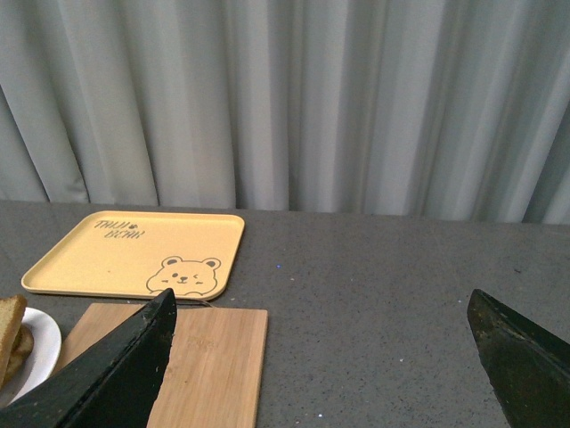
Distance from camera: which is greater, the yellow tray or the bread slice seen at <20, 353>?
Given the yellow tray and the bread slice seen at <20, 353>, the farther one from the lens is the yellow tray.
